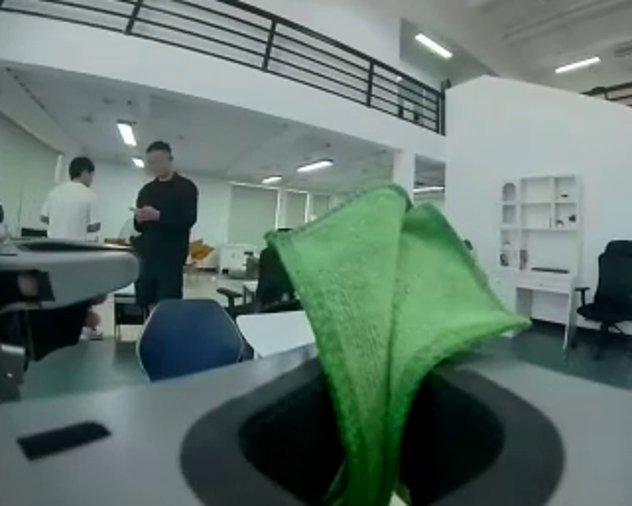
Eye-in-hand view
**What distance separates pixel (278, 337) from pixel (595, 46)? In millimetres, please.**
It's about 8070 mm.

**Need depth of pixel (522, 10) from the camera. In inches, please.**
About 146.4 in from the camera.

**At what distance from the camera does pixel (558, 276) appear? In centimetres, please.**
Pixel (558, 276) sits about 245.6 cm away.

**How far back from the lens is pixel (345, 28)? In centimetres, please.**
Approximately 339.1 cm.

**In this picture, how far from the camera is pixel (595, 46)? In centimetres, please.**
Close to 363.7 cm.

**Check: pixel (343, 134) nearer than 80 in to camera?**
no

